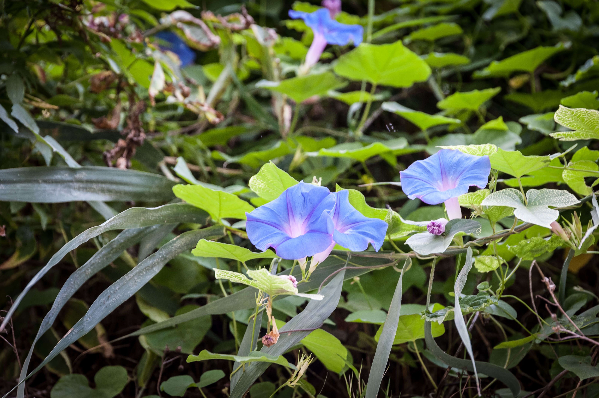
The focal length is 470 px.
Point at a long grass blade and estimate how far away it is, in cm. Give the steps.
Position in the image: (386, 339)
Edges: (369, 397), (409, 258)
Size in pixels = sqrt((409 - 369)^2 + (397 - 258)^2) = 145 px
Real size ≈ 9.5 cm
Depth = focal length * real size / size in pixels = 470 * 9.5 / 145 = 30.8 cm
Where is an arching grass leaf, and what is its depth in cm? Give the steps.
Position in the image: (468, 364)
Edges: (425, 339), (520, 388)
Size in pixels = sqrt((520 - 425)^2 + (388 - 339)^2) = 107 px
Real size ≈ 7.7 cm
Depth = focal length * real size / size in pixels = 470 * 7.7 / 107 = 33.8 cm
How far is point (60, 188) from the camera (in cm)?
41.1
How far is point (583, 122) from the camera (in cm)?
33.6
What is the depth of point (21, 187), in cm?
39.5
